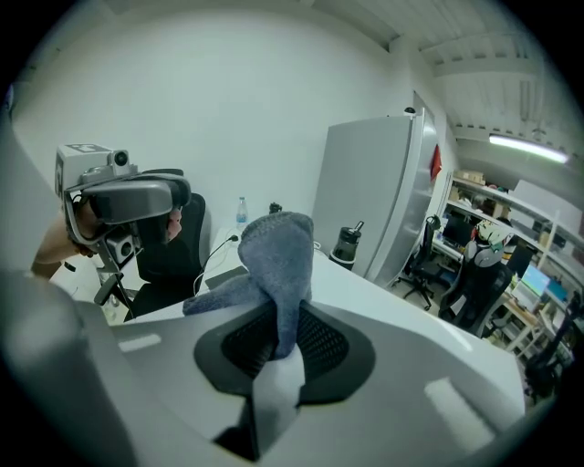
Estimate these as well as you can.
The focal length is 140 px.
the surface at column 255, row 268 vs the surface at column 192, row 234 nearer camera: the surface at column 255, row 268
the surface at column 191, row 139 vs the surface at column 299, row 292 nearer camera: the surface at column 299, row 292
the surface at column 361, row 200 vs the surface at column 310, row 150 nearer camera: the surface at column 361, row 200
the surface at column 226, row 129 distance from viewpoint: 649 millimetres
